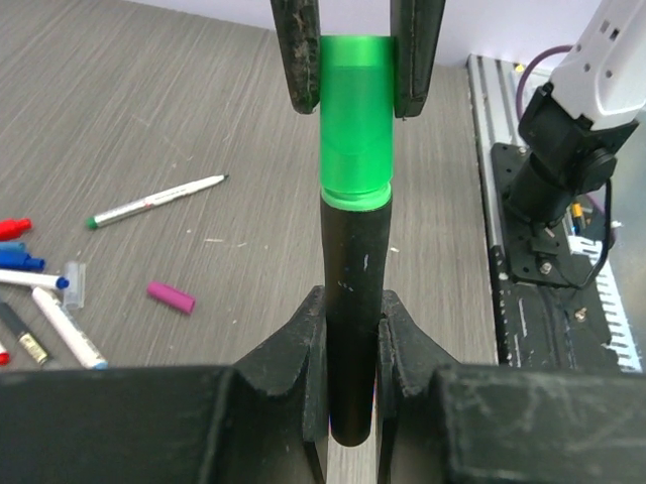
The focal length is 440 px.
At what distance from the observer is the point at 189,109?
51.4 cm

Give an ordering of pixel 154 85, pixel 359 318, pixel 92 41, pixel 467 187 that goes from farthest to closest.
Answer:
pixel 92 41 > pixel 154 85 > pixel 467 187 > pixel 359 318

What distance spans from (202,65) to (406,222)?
336 mm

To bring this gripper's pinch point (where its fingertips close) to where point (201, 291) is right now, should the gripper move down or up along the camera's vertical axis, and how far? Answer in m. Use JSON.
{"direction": "down", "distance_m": 0.024}

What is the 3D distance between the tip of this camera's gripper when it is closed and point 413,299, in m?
0.26

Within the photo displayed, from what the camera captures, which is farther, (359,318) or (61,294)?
(61,294)

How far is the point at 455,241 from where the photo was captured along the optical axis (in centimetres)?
43.9

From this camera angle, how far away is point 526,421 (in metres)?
0.03

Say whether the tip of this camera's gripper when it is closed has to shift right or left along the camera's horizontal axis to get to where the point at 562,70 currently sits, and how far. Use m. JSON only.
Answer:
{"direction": "right", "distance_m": 0.189}

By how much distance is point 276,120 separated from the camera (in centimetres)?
51.8

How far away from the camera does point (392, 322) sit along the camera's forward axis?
0.11m

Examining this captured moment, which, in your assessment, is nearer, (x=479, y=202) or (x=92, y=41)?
(x=479, y=202)

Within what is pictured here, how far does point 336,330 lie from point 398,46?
6.5 centimetres

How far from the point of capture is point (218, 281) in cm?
38.5

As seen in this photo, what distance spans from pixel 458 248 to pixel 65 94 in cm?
46.2

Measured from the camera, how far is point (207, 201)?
1.433ft

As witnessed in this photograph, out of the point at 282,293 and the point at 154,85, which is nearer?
the point at 282,293

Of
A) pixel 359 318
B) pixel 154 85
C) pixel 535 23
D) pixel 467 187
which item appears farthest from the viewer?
pixel 535 23

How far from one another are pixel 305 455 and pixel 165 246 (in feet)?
1.18

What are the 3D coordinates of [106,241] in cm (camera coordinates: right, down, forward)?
(-19.0, 0.0, 39.9)

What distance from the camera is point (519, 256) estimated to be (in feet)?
1.38

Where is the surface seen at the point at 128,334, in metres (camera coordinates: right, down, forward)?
(-0.150, 0.072, 0.350)

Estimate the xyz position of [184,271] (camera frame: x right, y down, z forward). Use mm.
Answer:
(-119, 26, 388)

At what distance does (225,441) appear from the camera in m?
0.04

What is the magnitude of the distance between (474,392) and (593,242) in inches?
20.00

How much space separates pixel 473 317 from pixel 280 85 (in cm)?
37.1

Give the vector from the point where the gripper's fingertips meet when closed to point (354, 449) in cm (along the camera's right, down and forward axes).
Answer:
(1.4, 13.2, 16.6)
